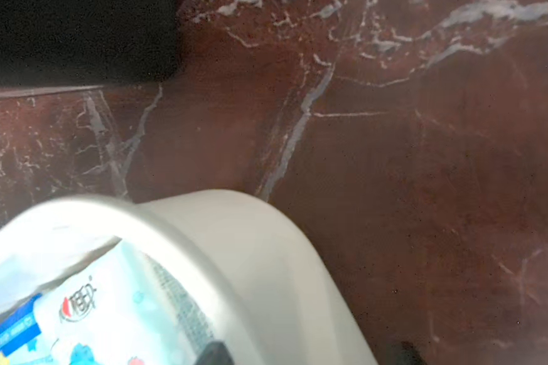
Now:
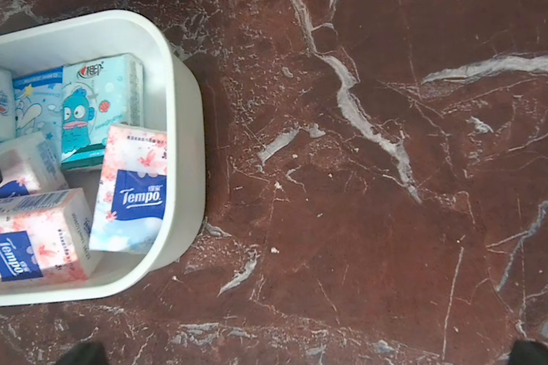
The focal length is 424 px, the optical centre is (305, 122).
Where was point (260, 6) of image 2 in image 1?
hidden
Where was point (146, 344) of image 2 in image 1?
out of view
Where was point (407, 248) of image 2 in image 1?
out of view
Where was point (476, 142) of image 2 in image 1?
out of view
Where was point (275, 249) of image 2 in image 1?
out of view
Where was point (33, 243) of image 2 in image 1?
out of view
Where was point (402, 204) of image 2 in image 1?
out of view
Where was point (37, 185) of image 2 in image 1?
out of view
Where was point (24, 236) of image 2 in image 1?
out of view
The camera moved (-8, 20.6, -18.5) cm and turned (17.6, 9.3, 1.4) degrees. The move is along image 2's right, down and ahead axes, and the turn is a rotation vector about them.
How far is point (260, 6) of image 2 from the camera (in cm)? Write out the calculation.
In image 1: hidden, so can't triangulate
Depth by eye ≈ 32.5 cm
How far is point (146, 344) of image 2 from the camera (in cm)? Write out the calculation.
In image 1: out of view, so can't triangulate
Depth by eye ≈ 29.2 cm
